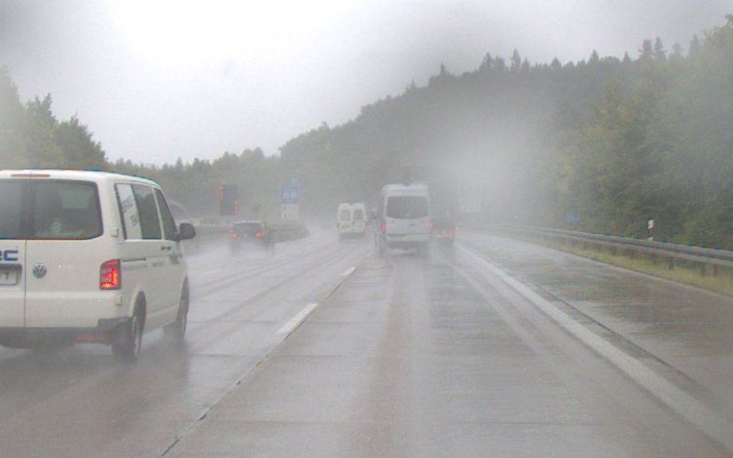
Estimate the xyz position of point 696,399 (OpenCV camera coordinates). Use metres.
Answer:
(2.73, 1.35, 11.74)

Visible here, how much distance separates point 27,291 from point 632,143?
55034 millimetres

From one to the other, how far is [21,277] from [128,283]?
930mm

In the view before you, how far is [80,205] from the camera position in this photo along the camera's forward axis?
1300 centimetres

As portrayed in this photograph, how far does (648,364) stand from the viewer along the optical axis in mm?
14488

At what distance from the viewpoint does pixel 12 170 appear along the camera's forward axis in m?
13.0

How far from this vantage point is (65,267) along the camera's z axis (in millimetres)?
12939

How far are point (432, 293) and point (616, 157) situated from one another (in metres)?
11.0

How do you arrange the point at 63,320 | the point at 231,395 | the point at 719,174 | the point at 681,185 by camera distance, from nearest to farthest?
1. the point at 231,395
2. the point at 63,320
3. the point at 719,174
4. the point at 681,185

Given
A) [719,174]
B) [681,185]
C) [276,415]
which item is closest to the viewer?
[276,415]

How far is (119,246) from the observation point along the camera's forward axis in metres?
13.2

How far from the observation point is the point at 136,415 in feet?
42.5

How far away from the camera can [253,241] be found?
60.4 m

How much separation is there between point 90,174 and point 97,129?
0.39 meters

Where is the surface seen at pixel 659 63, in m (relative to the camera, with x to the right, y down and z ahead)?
(13.52, -7.29, 65.28)

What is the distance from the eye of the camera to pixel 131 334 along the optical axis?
1419cm

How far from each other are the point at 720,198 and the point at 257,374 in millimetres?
39999

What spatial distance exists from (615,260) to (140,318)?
29.5 meters

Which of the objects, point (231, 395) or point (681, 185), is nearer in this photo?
point (231, 395)

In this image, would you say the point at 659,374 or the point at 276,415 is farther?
the point at 659,374

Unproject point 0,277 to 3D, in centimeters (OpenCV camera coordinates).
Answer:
(-326, 41, 1294)

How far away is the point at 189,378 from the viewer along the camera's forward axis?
13.0 meters

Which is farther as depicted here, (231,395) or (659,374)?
(659,374)
